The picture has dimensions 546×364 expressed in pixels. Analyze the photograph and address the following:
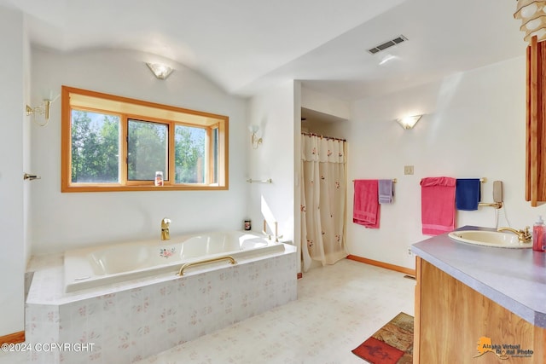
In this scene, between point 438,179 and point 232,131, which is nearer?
point 438,179

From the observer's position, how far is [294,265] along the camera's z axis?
2.46m

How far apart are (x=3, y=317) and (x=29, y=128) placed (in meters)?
1.44

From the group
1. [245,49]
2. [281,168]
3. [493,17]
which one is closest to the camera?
[493,17]

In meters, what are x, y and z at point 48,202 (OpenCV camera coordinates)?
(-2.03, 0.18, 2.27)

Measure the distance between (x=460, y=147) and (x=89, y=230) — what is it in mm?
3960

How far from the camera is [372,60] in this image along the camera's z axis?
2486 mm

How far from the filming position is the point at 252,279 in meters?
2.16

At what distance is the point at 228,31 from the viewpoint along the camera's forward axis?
220 centimetres

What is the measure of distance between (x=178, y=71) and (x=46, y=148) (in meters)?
1.55

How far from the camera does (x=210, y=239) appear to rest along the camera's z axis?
2.96 m

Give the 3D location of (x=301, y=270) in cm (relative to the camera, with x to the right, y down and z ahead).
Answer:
(36, 113, 319)

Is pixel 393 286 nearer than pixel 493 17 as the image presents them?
No

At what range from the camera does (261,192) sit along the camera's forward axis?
11.0ft

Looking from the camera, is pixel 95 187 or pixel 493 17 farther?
pixel 95 187

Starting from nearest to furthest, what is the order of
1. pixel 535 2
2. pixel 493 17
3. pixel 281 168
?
pixel 535 2, pixel 493 17, pixel 281 168

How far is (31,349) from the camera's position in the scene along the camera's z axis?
4.56ft

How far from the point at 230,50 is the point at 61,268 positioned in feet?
7.79

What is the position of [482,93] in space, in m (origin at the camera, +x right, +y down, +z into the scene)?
(2.18, -0.92, 2.62)

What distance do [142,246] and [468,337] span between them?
2.59 meters

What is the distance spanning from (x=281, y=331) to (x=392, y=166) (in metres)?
2.47

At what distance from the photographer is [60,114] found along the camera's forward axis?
2309 mm

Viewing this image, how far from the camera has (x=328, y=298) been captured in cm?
249
